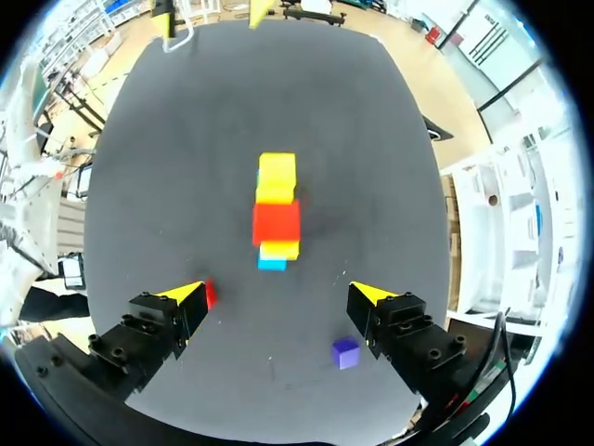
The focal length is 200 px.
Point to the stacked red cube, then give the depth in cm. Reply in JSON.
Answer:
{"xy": [277, 224], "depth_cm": 14.8}

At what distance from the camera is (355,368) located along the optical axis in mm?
219

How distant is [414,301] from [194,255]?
23.8 centimetres

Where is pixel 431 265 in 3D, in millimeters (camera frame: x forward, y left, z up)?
(254, -244, -81)

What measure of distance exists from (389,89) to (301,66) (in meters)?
0.19

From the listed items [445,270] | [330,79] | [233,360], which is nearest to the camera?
[233,360]

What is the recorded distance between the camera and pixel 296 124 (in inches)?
10.63

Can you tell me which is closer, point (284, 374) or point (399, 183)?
point (284, 374)

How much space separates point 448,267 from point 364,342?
0.677 ft

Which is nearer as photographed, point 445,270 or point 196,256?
point 196,256

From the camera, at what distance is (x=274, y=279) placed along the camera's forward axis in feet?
0.77

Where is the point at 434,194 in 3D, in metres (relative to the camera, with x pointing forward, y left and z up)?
(0.274, -0.268, 0.040)

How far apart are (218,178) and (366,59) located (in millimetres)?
430

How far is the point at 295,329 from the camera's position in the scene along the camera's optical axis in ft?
0.74

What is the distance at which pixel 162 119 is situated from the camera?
10.00 inches

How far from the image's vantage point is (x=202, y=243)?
23.3 centimetres

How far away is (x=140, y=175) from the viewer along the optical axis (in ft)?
0.78

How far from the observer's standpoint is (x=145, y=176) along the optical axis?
0.782 feet
